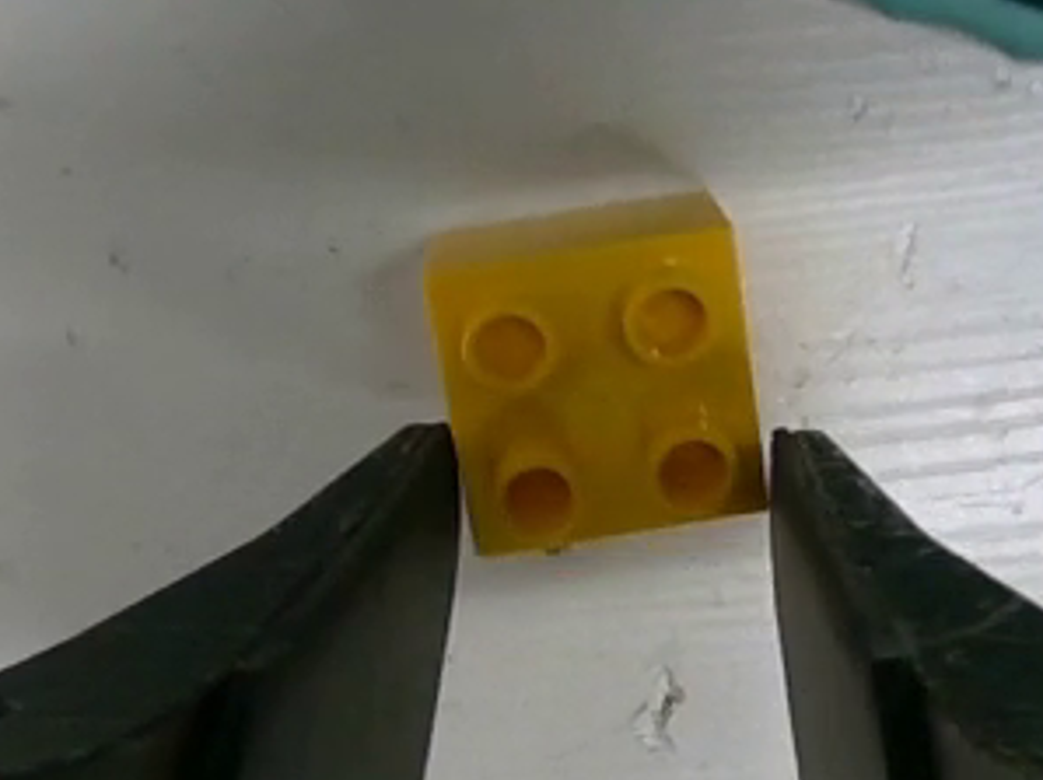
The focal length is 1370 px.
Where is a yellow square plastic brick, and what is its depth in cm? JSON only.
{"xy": [589, 327], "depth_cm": 13.7}
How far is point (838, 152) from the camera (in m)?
0.15
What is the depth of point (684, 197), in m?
0.15
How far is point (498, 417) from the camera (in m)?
0.14
